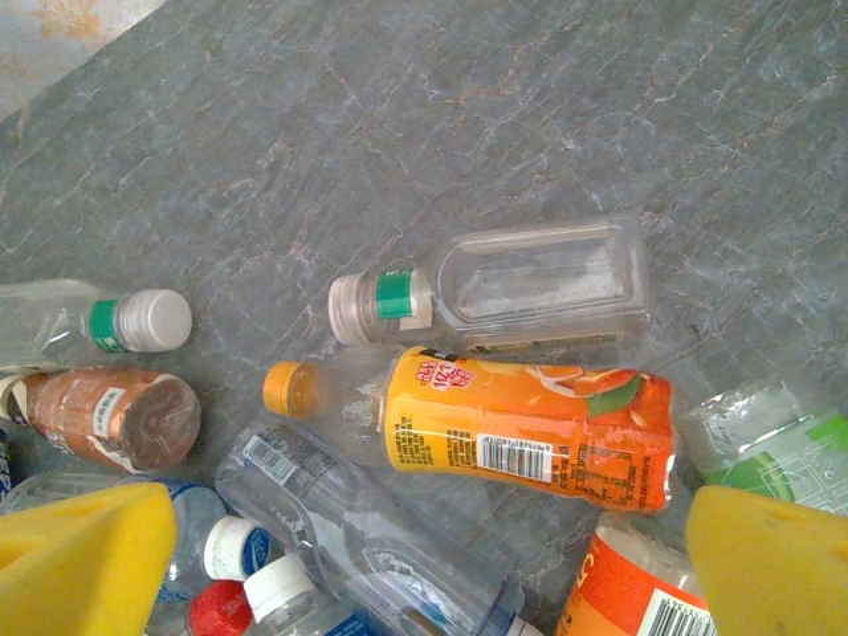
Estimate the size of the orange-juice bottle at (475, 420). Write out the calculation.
Actual span: about 20.0 cm
Edge pixels: (264, 394), (673, 445)
Span in the image = sqrt((673 - 264)^2 + (445 - 394)^2) = 412 px
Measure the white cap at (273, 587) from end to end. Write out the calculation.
Actual span: about 3.1 cm
Edge pixels: (249, 602), (305, 569)
Span in the image = sqrt((305 - 249)^2 + (602 - 569)^2) = 65 px
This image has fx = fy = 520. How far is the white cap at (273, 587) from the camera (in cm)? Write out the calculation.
Distance = focal length * actual span / span in the image = 520 * 3.1 / 65 = 24.8 cm
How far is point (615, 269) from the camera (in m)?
0.233
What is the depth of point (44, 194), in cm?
44.1
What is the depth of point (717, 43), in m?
0.303
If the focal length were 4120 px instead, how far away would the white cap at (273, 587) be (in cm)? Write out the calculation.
Distance = focal length * actual span / span in the image = 4120 * 3.1 / 65 = 196.5 cm
